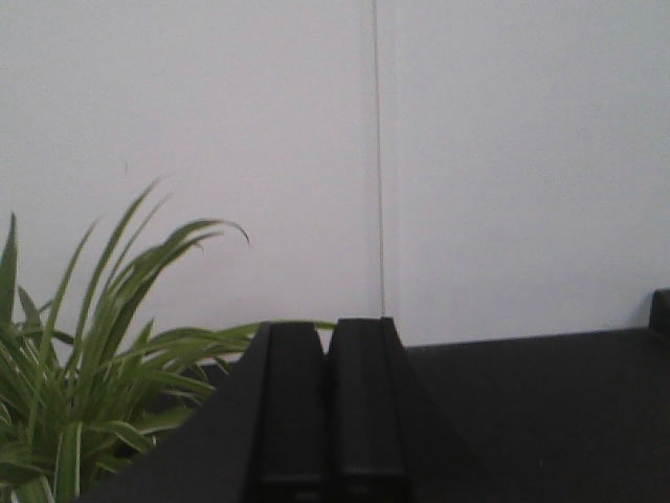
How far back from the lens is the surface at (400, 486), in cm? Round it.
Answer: The camera is 7 centimetres from the surface at (400, 486).
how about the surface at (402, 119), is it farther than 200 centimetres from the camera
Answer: no
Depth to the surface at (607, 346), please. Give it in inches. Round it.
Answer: Approximately 33 inches.
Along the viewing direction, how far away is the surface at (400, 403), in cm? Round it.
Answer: I'd say 9 centimetres.
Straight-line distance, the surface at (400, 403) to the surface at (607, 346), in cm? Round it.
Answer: Estimated: 87 centimetres.
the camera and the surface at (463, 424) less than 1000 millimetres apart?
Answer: yes
